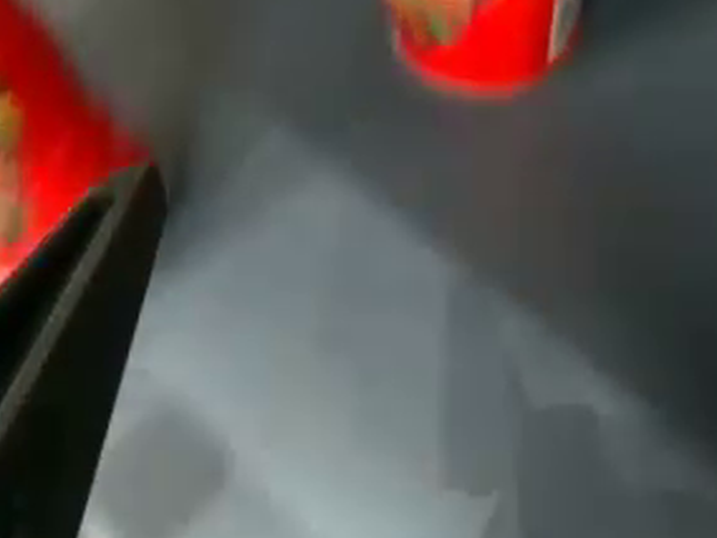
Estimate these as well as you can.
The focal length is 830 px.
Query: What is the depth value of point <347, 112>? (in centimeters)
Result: I'd say 30.1 cm.
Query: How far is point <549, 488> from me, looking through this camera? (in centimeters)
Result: 24.1 cm.
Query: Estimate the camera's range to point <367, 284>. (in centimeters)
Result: Maybe 27.5 cm.
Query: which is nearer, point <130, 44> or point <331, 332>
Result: Going with point <331, 332>.
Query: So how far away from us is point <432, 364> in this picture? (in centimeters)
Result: Roughly 26.1 cm from the viewpoint.
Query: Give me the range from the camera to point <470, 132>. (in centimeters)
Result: About 28.9 cm from the camera.
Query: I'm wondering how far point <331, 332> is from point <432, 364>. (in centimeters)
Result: Around 3.5 cm.
